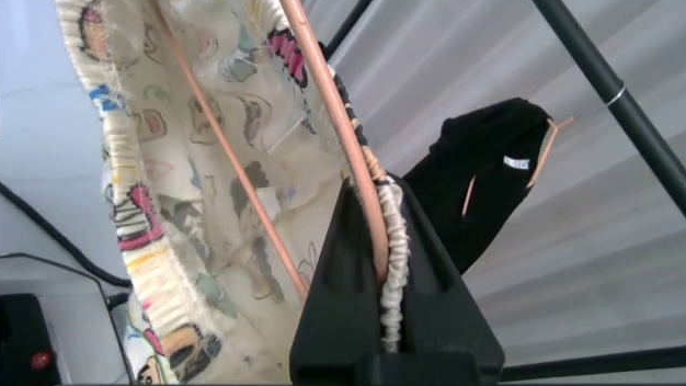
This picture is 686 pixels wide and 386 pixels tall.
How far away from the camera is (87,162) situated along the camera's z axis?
108.2 cm

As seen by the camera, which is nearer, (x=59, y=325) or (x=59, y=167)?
(x=59, y=325)

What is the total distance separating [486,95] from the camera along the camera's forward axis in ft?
3.592

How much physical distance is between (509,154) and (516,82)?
608 mm

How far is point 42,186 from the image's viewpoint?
38.97 inches

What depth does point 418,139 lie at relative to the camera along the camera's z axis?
1322 mm

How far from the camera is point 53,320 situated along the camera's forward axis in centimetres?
73.5

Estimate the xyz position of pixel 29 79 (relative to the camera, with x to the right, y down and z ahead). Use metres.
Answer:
(-0.956, -0.345, 1.076)

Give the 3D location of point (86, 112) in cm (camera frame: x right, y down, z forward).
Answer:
(-82.2, -25.8, 113.3)

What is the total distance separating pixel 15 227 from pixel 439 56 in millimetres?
1329

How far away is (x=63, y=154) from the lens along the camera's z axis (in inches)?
41.53

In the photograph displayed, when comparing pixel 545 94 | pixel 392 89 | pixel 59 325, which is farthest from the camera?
pixel 392 89

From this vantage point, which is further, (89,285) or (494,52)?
(494,52)

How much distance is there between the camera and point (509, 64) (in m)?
1.026

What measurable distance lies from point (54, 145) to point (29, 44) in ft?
1.186

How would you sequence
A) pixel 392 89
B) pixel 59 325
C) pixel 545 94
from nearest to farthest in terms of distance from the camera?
pixel 59 325 → pixel 545 94 → pixel 392 89

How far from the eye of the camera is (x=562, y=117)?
36.59 inches

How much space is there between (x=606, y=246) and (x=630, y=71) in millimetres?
415

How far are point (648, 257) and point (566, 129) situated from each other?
0.353 meters

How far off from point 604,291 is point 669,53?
56.2 centimetres

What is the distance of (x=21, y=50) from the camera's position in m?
1.099

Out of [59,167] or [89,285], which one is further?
[59,167]

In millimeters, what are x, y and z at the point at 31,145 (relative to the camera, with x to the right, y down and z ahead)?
(-893, -136, 1014)
